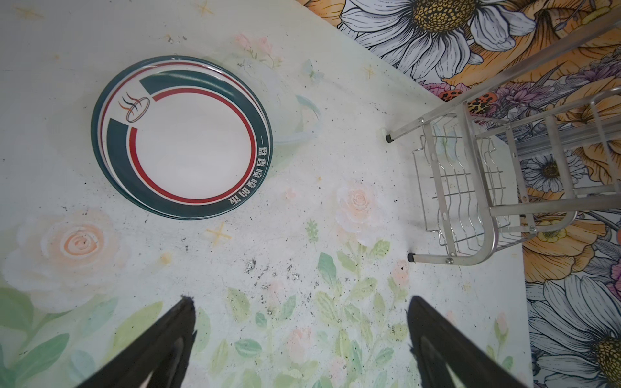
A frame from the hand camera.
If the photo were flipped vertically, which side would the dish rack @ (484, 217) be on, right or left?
Right.
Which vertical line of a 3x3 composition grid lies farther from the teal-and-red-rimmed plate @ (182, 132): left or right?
Right.
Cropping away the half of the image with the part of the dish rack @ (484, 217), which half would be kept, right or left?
Left.
